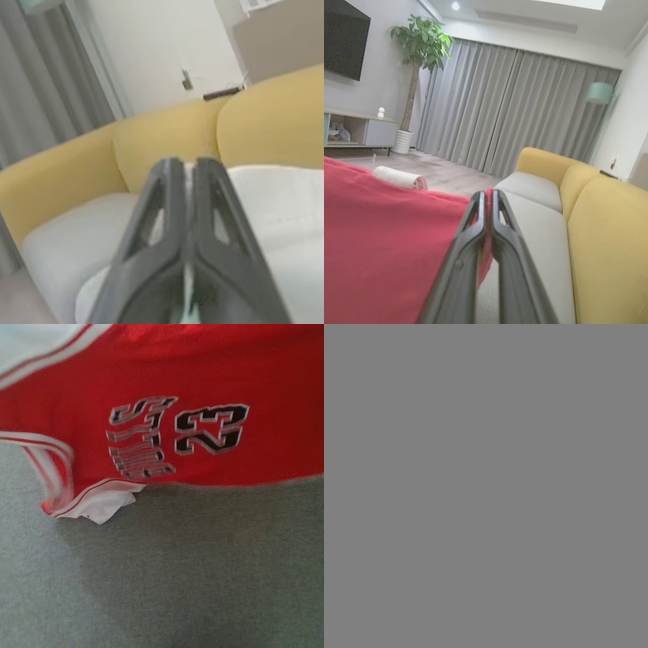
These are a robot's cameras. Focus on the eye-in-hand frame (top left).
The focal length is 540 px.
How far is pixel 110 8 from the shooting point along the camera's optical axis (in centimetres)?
292.1

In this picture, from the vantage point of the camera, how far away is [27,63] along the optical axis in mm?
3568

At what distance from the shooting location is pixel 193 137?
1.832 metres

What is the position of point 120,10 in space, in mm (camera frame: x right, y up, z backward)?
(-215, 796, -2783)

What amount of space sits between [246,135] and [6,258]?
2.457 metres

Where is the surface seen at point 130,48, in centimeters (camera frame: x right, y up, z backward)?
(-17.0, 61.7, -290.1)

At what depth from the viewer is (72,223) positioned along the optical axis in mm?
2351

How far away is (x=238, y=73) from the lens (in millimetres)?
1989

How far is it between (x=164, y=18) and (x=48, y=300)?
126.4 cm

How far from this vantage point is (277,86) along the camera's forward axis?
140.1 centimetres

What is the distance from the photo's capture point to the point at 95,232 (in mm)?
2032

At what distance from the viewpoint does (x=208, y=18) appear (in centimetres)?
200.7

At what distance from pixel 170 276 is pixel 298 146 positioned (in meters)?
1.244

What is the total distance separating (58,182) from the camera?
277.4 centimetres

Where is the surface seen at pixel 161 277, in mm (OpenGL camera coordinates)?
(0, -16, -78)
